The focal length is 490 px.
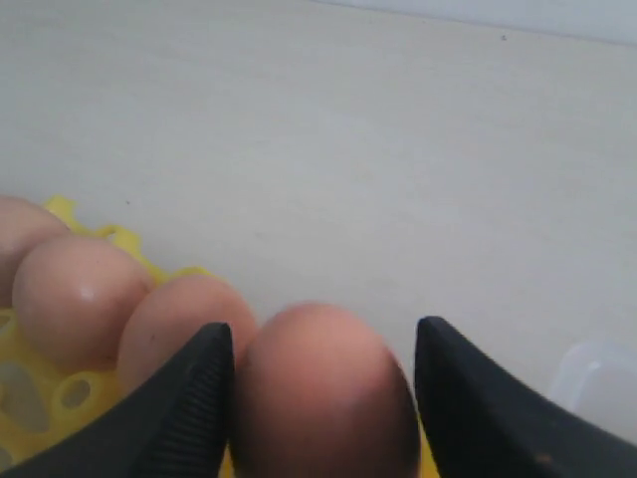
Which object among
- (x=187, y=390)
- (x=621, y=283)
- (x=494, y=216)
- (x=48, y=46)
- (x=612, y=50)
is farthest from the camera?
(x=48, y=46)

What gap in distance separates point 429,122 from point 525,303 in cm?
11.8

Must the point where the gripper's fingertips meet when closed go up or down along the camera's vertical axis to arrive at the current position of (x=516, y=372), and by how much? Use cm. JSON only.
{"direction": "down", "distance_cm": 2.3}

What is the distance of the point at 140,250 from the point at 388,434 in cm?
18.8

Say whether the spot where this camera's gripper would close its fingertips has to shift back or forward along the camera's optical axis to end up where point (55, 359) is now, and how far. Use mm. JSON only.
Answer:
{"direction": "forward", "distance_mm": 40}

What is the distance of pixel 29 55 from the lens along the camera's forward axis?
0.409m

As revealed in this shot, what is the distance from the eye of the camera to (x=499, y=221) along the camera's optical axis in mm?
226

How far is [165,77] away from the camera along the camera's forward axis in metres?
0.353

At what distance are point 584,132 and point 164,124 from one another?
0.243m

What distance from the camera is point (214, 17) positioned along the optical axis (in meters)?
0.395

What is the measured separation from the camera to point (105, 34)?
1.343 feet

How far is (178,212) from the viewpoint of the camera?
0.265 m

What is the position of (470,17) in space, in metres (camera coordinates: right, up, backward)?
(0.101, 0.134, -0.327)

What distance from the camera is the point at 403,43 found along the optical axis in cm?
32.7

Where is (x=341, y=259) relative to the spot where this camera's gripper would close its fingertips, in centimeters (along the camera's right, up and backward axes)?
(1.0, 1.5, -10.7)

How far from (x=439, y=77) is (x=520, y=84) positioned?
0.150 ft

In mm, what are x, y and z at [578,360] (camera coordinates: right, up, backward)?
(95, -52, -181)

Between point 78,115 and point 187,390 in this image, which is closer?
point 187,390

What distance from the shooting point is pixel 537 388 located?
0.581ft

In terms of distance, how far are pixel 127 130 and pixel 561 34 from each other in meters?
0.279

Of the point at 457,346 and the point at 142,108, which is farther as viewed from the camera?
the point at 142,108

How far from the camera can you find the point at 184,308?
0.142 meters

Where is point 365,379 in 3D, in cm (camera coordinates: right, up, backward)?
(1.0, -3.3, -10.1)

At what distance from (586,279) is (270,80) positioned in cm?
22.3

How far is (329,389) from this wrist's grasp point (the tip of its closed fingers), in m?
0.023

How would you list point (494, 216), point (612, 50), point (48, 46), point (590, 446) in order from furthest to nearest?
point (48, 46) > point (612, 50) > point (494, 216) > point (590, 446)

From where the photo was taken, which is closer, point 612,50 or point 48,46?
point 612,50
